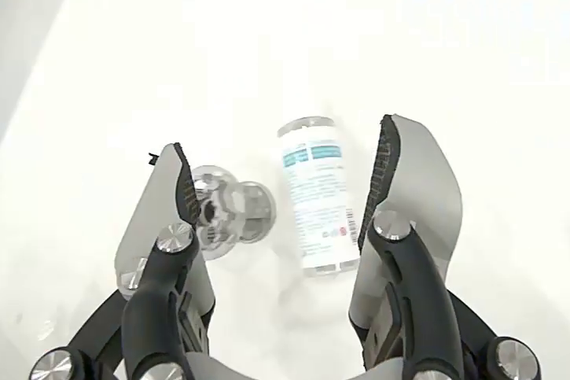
How wide do my fingers need to spread to hold the bottle? Tell me briefly. -> Looks like 0.036m.
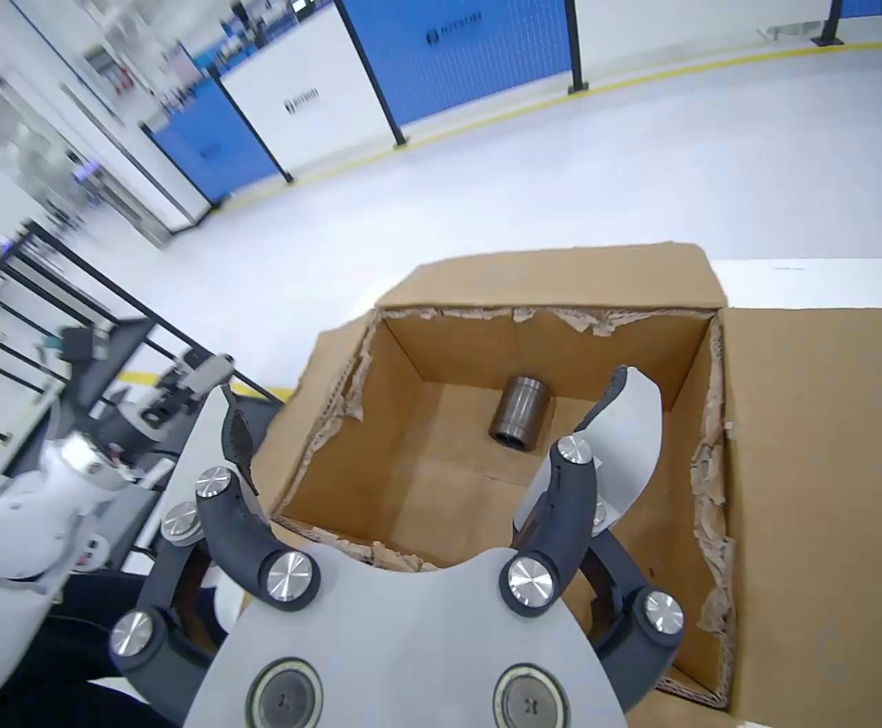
How wide do my fingers need to spread to hold the short metal cylinder? Tell me briefly. -> Looks like 0.052m.
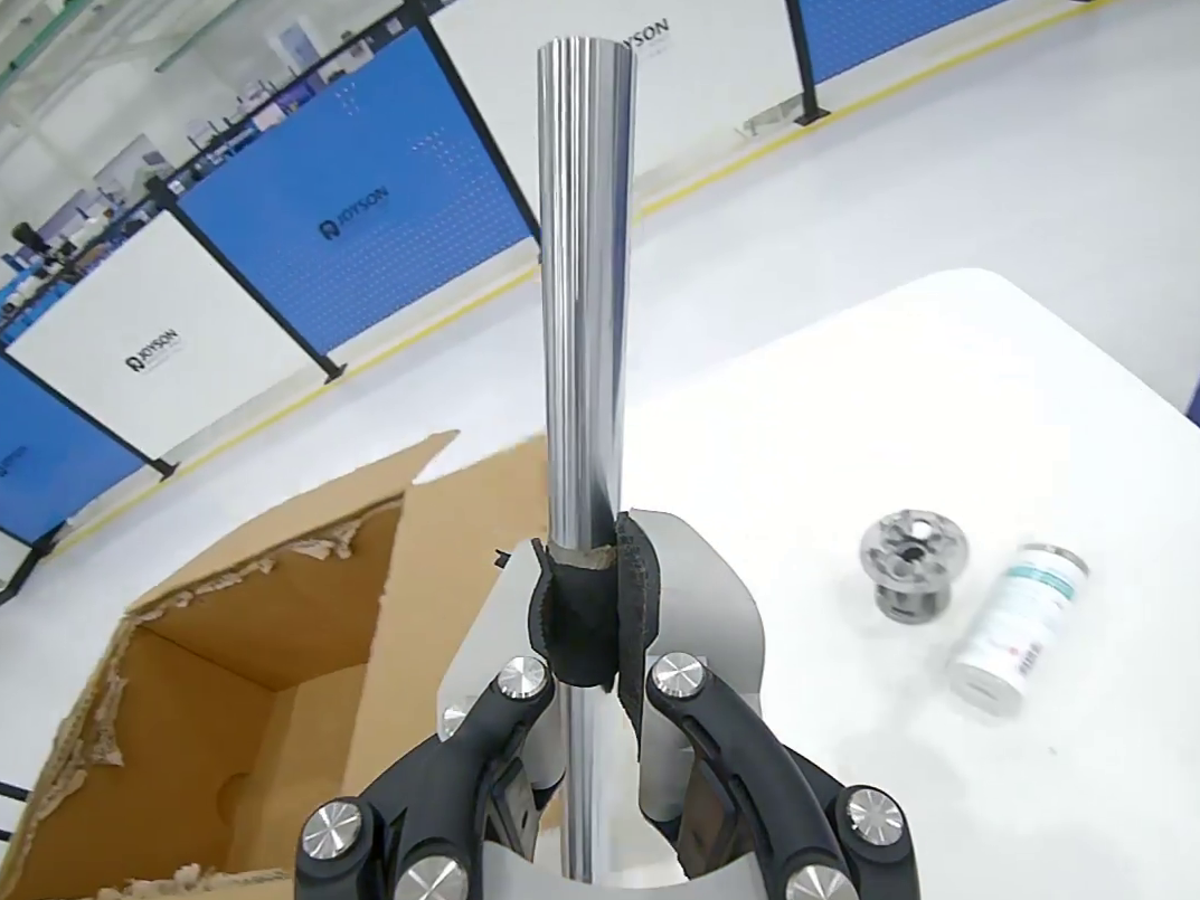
How wide do my fingers need to spread to hold the flanged metal hub? Tell me briefly. -> Looks like 0.055m.
